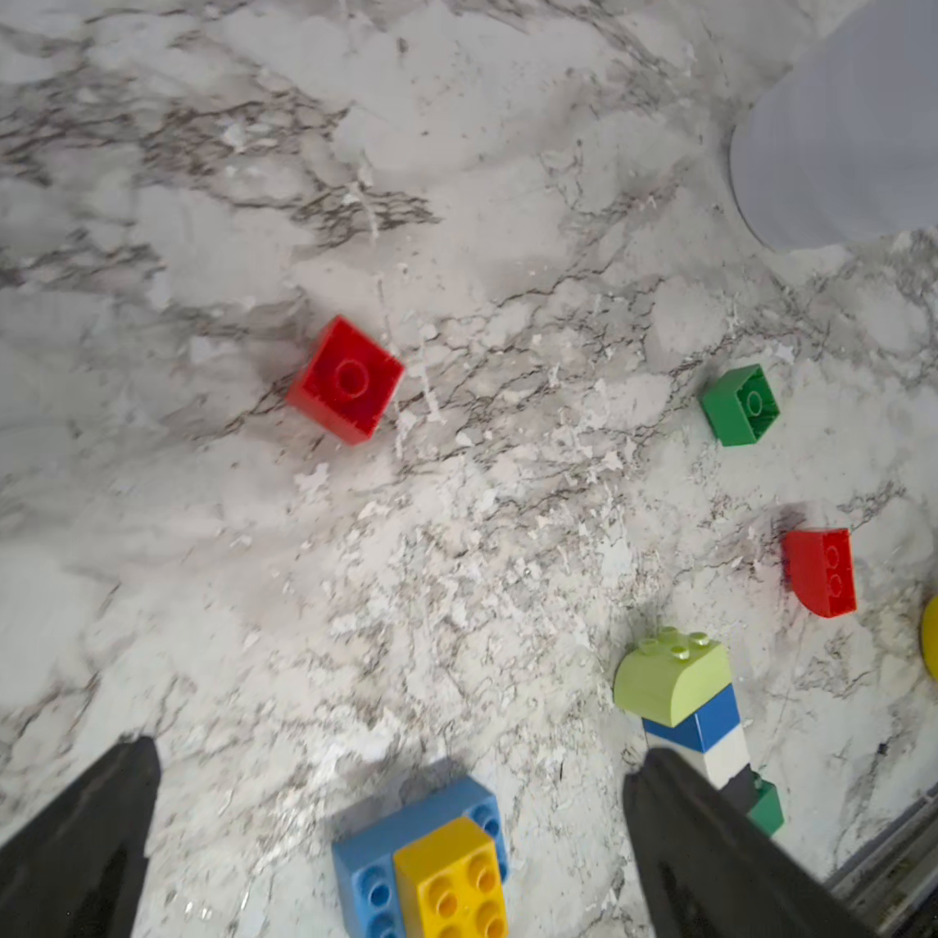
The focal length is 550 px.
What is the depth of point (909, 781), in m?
0.40
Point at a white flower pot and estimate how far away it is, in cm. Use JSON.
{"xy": [863, 151], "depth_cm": 28.7}
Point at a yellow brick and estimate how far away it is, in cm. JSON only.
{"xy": [448, 867], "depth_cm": 18.6}
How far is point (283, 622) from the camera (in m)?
0.21
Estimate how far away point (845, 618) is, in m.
0.38
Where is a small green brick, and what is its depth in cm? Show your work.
Position in the image: (672, 673)
Edge pixels: (626, 710), (715, 641)
Size in the image = √((715 - 626)² + (710 - 641)²) = 113 px
Actual size ≈ 5.3 cm
Distance from the camera = focal length · actual size / size in the image = 550 · 5.3 / 113 = 25.8 cm
